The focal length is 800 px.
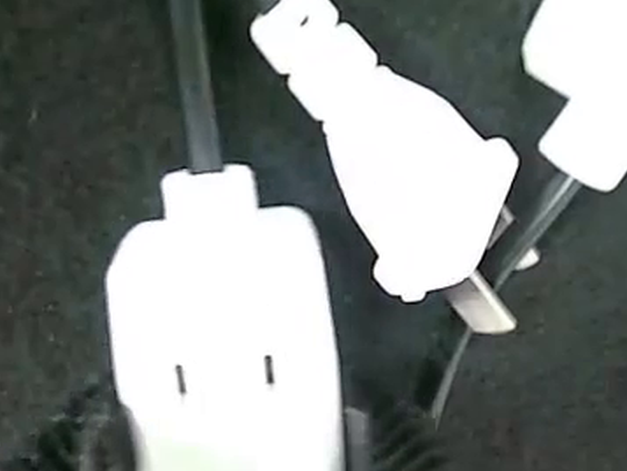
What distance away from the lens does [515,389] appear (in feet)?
0.436

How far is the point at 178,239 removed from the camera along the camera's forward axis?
3.88 inches

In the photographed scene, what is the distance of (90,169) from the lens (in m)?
0.112

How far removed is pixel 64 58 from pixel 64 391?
2.06 inches

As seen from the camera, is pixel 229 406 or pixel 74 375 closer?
pixel 229 406

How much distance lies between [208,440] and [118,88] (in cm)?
4.9

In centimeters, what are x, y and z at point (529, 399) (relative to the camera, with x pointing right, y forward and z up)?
(3.6, 13.4, -2.7)

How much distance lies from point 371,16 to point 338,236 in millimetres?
31

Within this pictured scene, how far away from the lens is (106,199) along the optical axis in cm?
11.4

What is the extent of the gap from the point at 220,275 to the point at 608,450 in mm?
81

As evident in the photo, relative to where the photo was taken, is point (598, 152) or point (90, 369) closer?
point (598, 152)

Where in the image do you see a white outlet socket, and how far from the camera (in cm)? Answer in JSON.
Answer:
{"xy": [223, 394], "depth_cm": 10.2}

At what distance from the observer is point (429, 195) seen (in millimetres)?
97

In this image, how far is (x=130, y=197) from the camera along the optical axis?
11.4 cm

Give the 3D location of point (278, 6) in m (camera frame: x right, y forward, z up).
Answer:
(-0.004, 0.093, 0.026)

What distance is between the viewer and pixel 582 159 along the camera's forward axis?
10.1 centimetres

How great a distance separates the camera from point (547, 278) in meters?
0.126

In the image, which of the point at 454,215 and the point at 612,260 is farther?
the point at 612,260
